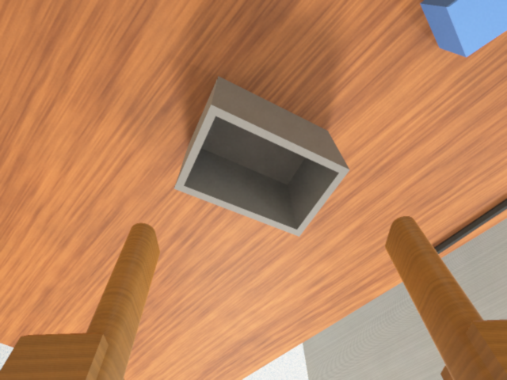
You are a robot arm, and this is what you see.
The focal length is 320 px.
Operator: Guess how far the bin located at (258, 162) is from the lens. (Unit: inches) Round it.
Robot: around 10 in
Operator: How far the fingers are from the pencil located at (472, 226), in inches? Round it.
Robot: around 11 in
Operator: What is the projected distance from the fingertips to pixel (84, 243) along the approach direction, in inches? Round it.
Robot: around 6 in
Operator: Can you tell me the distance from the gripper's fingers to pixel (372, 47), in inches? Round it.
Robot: around 7 in
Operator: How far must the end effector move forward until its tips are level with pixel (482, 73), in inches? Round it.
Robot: around 6 in
